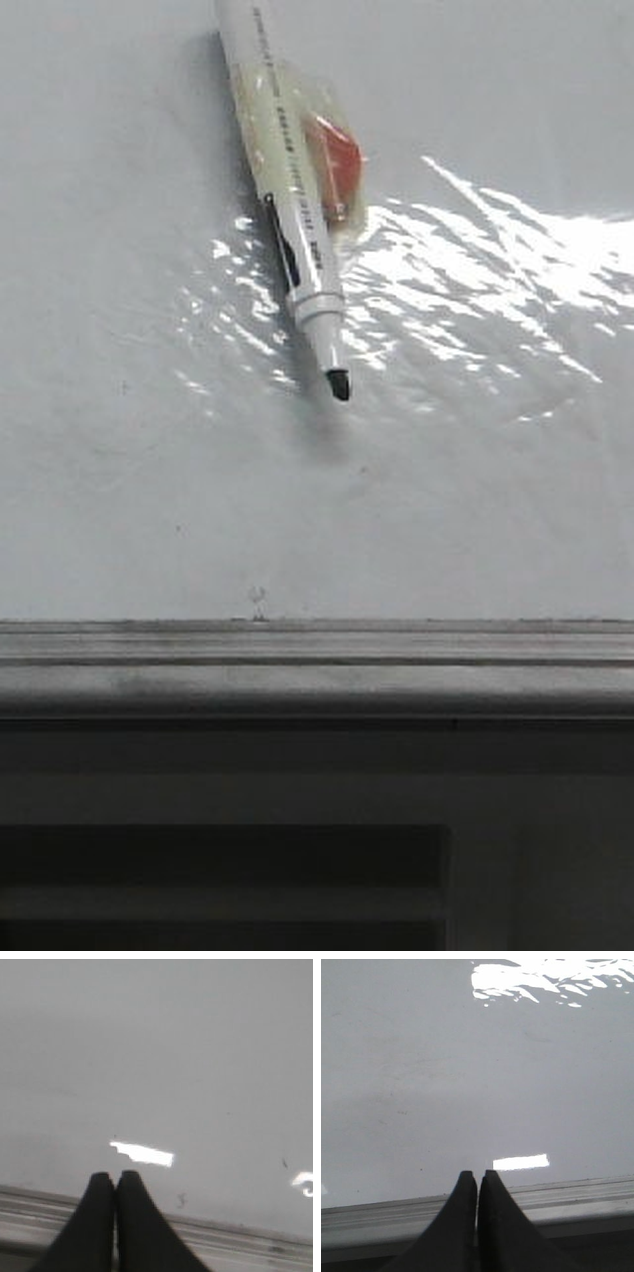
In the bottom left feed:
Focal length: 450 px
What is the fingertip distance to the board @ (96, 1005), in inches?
about 2.9 in
